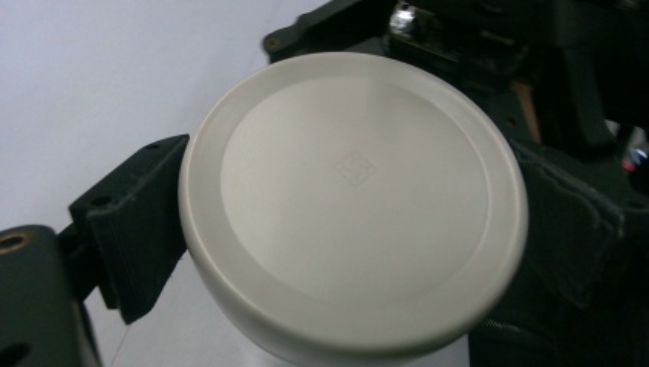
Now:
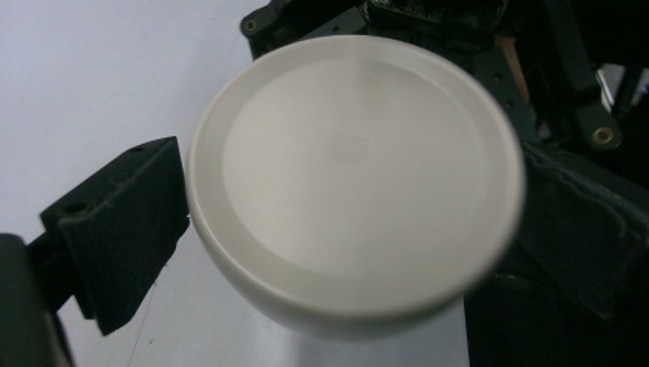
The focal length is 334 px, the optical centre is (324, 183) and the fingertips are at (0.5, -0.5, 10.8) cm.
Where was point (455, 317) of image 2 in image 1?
[458, 361]
